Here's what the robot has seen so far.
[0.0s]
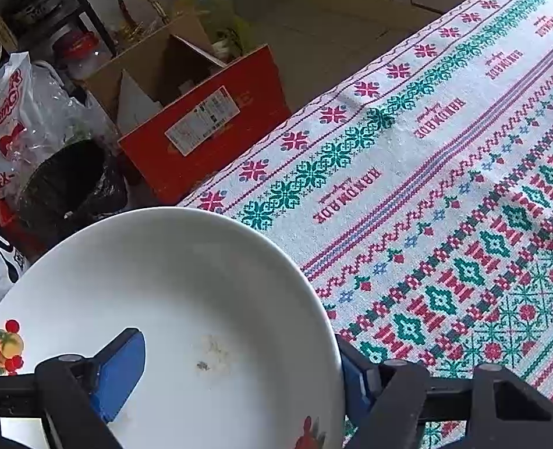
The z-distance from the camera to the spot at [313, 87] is 118 centimeters.
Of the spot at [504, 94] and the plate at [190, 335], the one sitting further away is the spot at [504, 94].
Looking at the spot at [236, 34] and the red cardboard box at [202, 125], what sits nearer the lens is the red cardboard box at [202, 125].
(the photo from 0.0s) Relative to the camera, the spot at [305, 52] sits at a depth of 129 centimeters.
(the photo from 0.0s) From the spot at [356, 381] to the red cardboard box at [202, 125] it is 67 centimeters.
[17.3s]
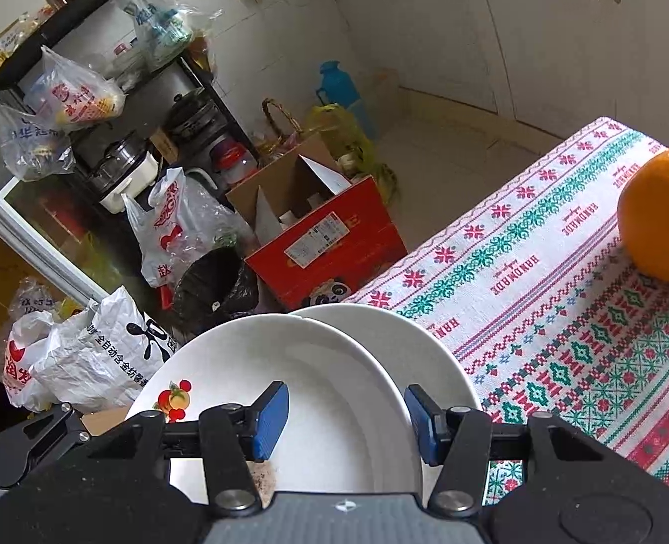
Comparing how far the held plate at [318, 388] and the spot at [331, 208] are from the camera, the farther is the spot at [331, 208].
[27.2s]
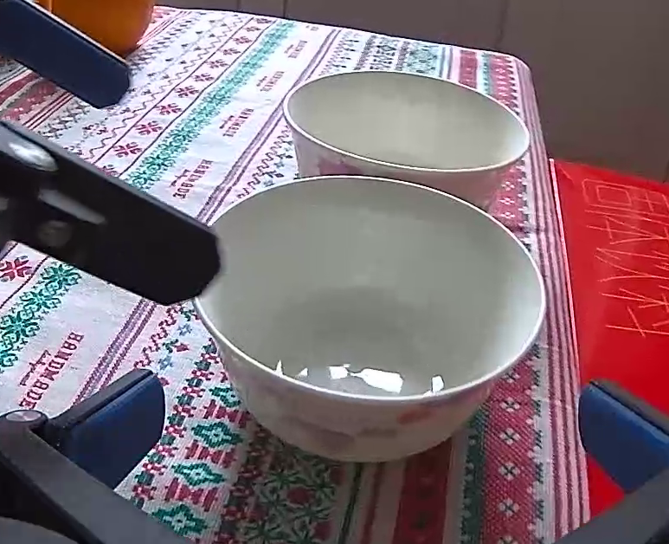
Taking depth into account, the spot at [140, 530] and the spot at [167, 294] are 6 centimeters apart.
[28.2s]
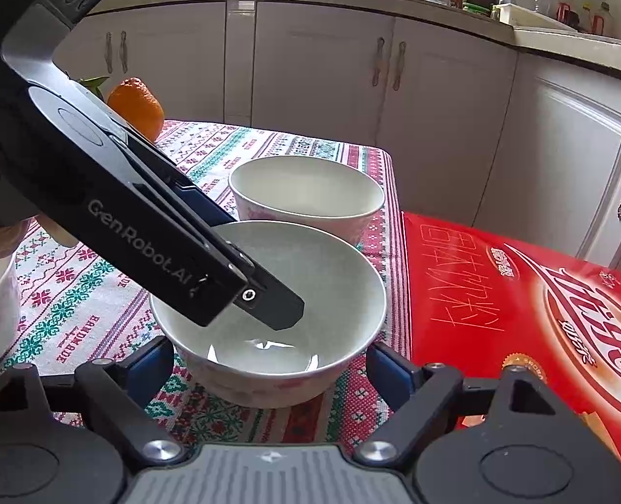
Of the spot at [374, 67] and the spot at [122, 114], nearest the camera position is the spot at [122, 114].
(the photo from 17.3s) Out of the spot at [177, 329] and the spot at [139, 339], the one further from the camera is the spot at [177, 329].
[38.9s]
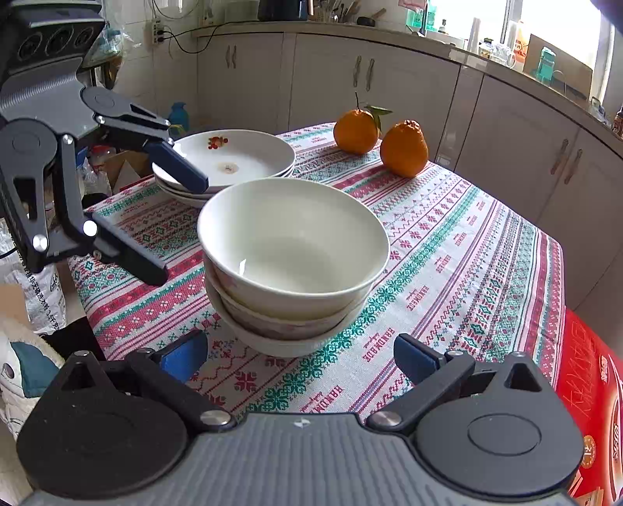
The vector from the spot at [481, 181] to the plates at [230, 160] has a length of 92 centimeters.
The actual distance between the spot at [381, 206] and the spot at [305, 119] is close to 109 centimeters.
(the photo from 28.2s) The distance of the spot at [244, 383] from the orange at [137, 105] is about 40 centimeters.
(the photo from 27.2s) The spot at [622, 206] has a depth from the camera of 35 centimeters.
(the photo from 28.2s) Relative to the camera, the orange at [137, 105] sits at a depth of 39 centimeters.
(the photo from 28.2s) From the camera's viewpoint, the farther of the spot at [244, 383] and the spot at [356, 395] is the spot at [356, 395].
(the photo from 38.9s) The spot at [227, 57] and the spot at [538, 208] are 170 centimeters apart.
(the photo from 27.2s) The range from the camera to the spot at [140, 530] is 7 centimeters.
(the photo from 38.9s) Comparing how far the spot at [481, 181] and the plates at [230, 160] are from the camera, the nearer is the plates at [230, 160].
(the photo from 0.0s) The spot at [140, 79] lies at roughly 91 centimeters from the camera.
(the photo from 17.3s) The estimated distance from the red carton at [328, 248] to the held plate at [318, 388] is 64 centimeters.
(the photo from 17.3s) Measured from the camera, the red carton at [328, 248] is 78 centimeters away.
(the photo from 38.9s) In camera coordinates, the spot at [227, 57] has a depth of 130 centimeters.
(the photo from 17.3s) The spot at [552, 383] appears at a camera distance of 17 centimeters.
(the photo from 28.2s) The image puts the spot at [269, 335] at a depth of 17 centimeters.
